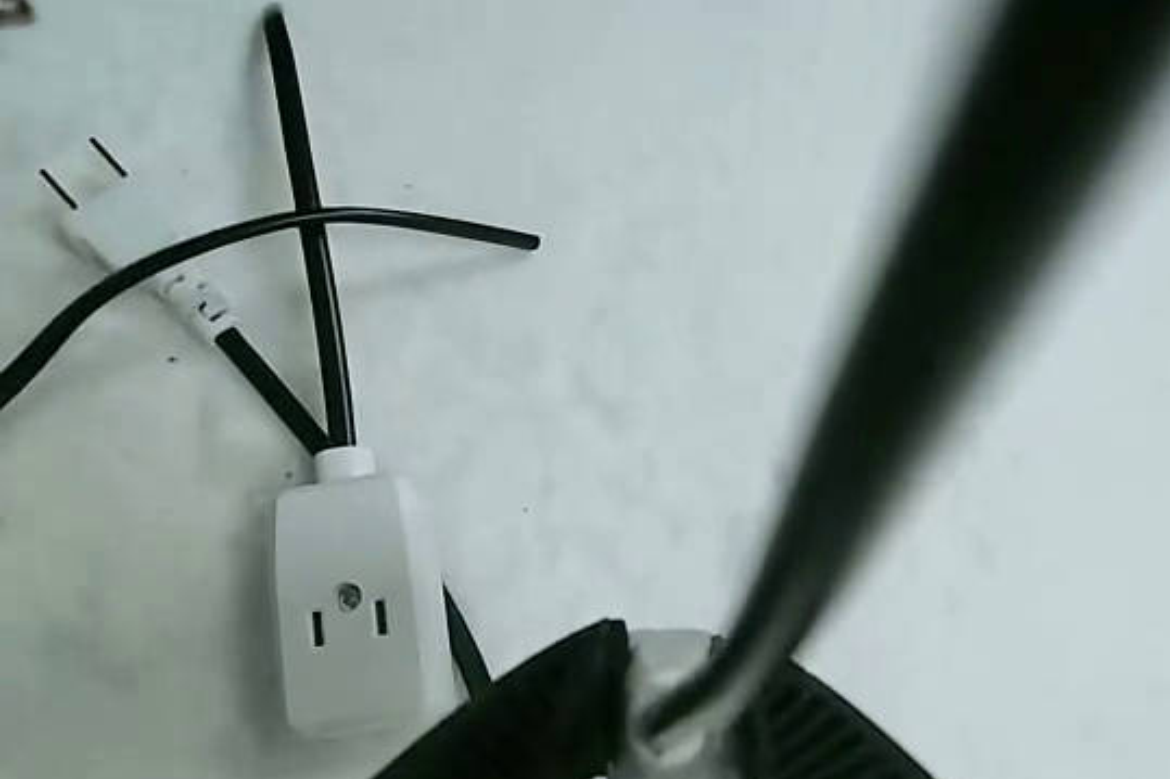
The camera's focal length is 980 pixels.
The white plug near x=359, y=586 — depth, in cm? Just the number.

18.9

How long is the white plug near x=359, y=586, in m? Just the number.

0.055

